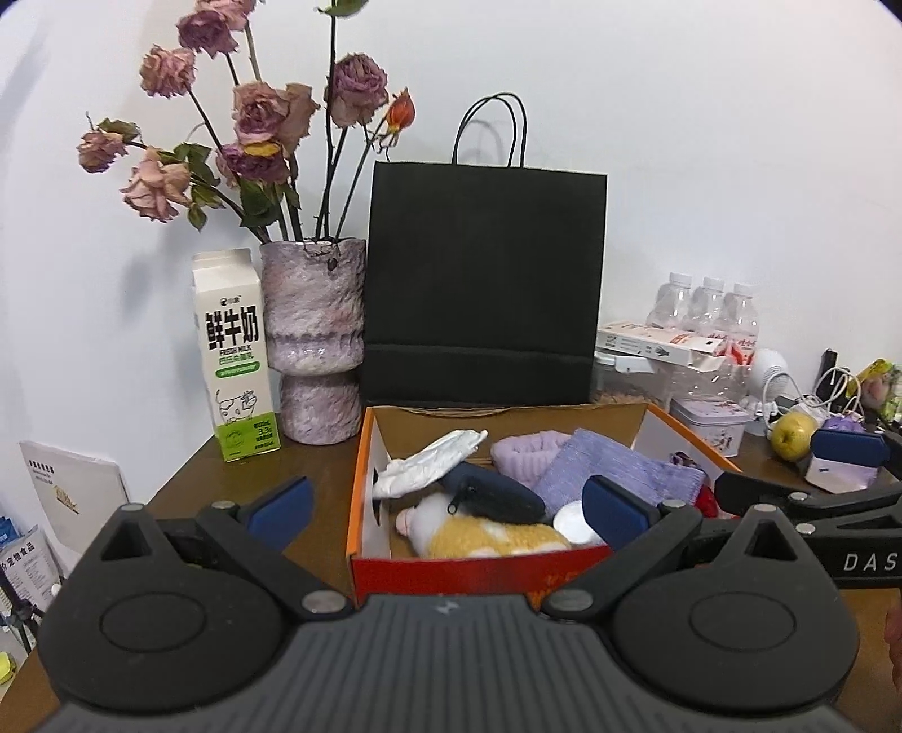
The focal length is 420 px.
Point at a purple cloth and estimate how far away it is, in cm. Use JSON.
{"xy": [521, 459], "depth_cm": 37.4}
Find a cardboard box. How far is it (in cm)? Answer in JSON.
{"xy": [383, 563], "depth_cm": 21.6}
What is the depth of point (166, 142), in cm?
45.9
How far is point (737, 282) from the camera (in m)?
0.526
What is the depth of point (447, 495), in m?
0.316
